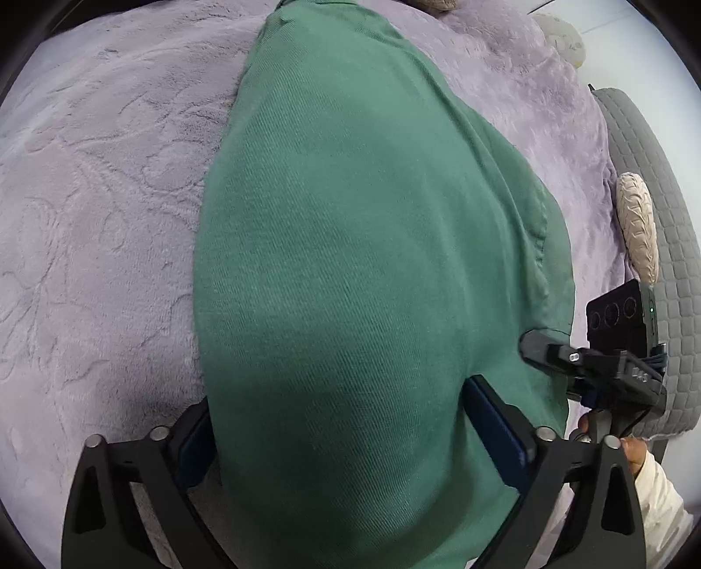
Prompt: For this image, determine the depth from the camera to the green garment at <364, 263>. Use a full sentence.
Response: From where the picture was taken, the green garment at <364, 263> is about 8.0 cm away.

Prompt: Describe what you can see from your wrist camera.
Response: A large piece of green fabric is bunched up in front of my gripper, above a soft, pale purple textured cover. On the right, another black gripper device is touching the fabric, with a person's hand and a light sleeve below it. A grey quilted surface and a cream cushion-like object are visible further back.

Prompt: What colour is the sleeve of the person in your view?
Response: The sleeve is cream or off-white.

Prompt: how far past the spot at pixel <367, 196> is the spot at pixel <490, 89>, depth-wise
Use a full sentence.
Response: The offset in depth of the spot at pixel <490, 89> relative to the spot at pixel <367, 196> is 22.3 cm.

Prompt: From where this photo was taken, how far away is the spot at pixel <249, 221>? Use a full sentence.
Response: The spot at pixel <249, 221> has a depth from the camera of 7.6 cm.

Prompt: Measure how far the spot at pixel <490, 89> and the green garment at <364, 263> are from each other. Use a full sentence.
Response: Going straight from the spot at pixel <490, 89> to the green garment at <364, 263> covers 47.5 cm.

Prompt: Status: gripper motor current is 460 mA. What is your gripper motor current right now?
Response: My gripper motor current is 460 mA.

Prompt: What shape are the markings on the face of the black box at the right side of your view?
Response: They are round.

